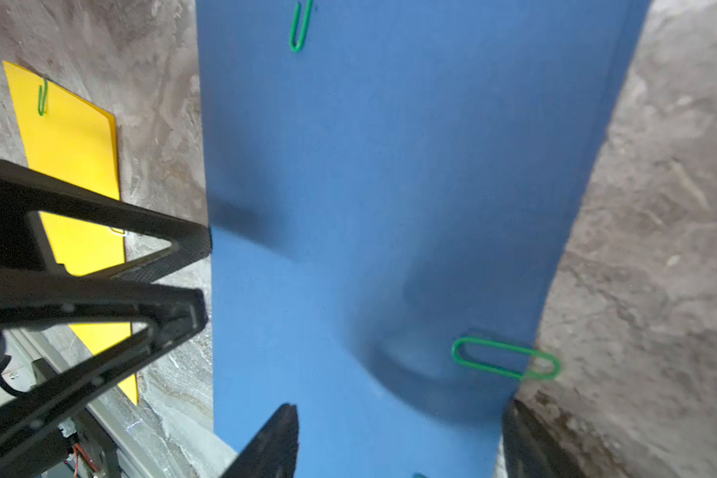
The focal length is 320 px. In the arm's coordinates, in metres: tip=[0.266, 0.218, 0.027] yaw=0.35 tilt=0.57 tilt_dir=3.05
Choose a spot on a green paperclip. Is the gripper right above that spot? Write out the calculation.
Green paperclip: pixel (42, 97)
Where the gripper would land: (430, 388)
Offset right in the picture ≈ -0.298 m
Offset up in the picture ≈ 0.108 m
Picture right, in the arm's axes = (cos(yaw), sin(yaw)) = (cos(0.35), sin(0.35)) = (0.939, 0.343)
Picture up, in the arm's axes = (-sin(yaw), cos(yaw)) = (-0.343, 0.939)
Move = offset right × picture right + offset up × picture up = -0.298 × (0.939, 0.343) + 0.108 × (-0.343, 0.939) = (-0.317, -0.001) m
Target = tip + move = (0.266, 0.218) + (-0.317, -0.001) = (-0.051, 0.217) m
Length of the move = √((-0.317)² + (-0.001)²) = 0.317 m
Lined up (within 0.02 m)? 0.317 ≥ 0.02, so no
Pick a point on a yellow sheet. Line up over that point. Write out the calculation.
Yellow sheet: pixel (72, 151)
Where the gripper would land: (430, 388)
Offset right in the picture ≈ -0.266 m
Offset up in the picture ≈ 0.073 m
Picture right, in the arm's axes = (cos(yaw), sin(yaw)) = (cos(0.35), sin(0.35)) = (0.939, 0.343)
Picture up, in the arm's axes = (-sin(yaw), cos(yaw)) = (-0.343, 0.939)
Move = offset right × picture right + offset up × picture up = -0.266 × (0.939, 0.343) + 0.073 × (-0.343, 0.939) = (-0.275, -0.023) m
Target = tip + move = (0.266, 0.218) + (-0.275, -0.023) = (-0.009, 0.195) m
Length of the move = √((-0.275)² + (-0.023)²) = 0.276 m
Lined up already (within 0.02 m)? 0.276 ≥ 0.02, so no
